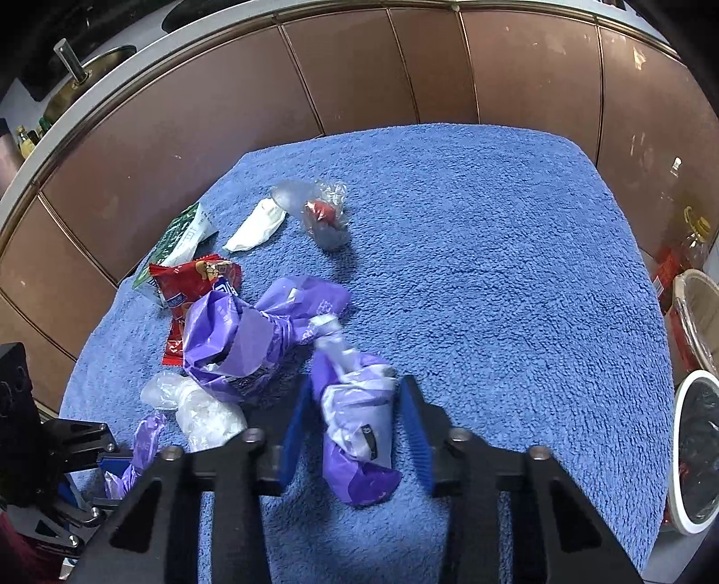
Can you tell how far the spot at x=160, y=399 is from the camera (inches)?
5.3
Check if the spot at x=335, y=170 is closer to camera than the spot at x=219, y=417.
no
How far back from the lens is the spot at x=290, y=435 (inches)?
3.2
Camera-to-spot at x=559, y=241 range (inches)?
5.8
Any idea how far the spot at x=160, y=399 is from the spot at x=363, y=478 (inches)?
5.1
